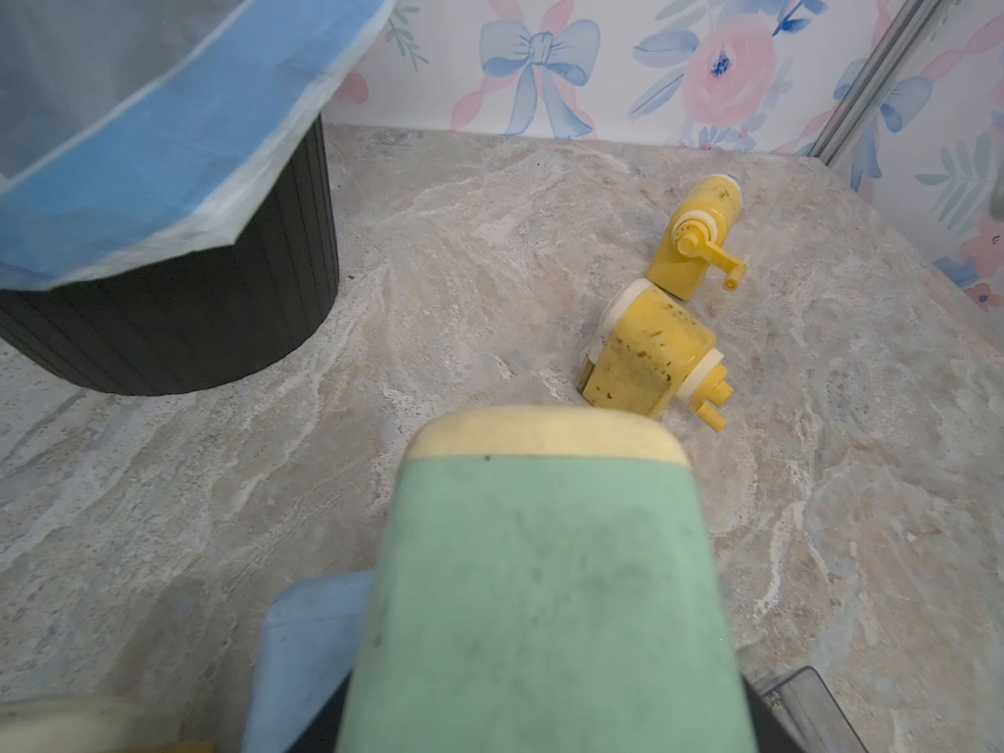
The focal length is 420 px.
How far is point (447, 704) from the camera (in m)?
0.052
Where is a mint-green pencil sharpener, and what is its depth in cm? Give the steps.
Position in the image: (548, 587)
Edges: (376, 579), (716, 579)
Apparent span = 716 - 376 = 340 px
Real span ≈ 5.2 cm
Depth = focal length * real span / apparent span = 420 * 5.2 / 340 = 6.4 cm
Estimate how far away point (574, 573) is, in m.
0.061
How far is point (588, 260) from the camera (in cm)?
40.5
